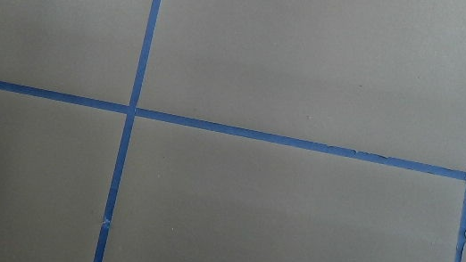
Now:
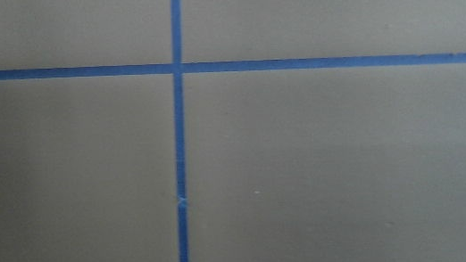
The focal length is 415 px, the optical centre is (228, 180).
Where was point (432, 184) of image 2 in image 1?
[319, 254]
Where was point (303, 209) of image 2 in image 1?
[207, 252]
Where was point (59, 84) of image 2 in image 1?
[30, 100]
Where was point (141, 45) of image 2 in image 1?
[106, 86]
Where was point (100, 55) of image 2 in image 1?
[71, 85]
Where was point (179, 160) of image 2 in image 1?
[114, 187]
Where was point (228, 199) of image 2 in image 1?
[147, 229]
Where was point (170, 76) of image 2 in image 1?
[124, 115]
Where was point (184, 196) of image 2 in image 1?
[109, 218]
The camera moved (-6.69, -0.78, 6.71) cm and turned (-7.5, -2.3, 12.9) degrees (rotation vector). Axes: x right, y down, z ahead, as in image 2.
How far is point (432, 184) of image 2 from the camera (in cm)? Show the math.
Same point in image 1: (319, 254)
Lens distortion: small
With the camera's turn undone = (319, 254) rotated by (7.5, 2.3, -12.9) degrees = (344, 176)
Disparity in x = 344 - 432 = -88 px
Pixels from centre = 344 - 228 = 116 px
Depth = (focal length * move right - pixels from centre * move ahead) / disparity = (415 * (-6.69) - 116 * 6.71) / (-88) = (-2776.35 - 778.36) / (-88) = -3554.71 / (-88) = 40.4 cm
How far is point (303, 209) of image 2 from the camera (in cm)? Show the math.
Same point in image 1: (207, 252)
Lens distortion: small
With the camera's turn undone = (207, 252) rotated by (7.5, 2.3, -12.9) degrees = (234, 198)
Disparity in x = 234 - 303 = -69 px
Pixels from centre = 234 - 228 = 6 px
Depth = (focal length * move right - pixels from centre * move ahead) / disparity = (415 * (-6.69) - 6 * 6.71) / (-69) = (-2776.35 - 40.26) / (-69) = -2816.61 / (-69) = 40.8 cm
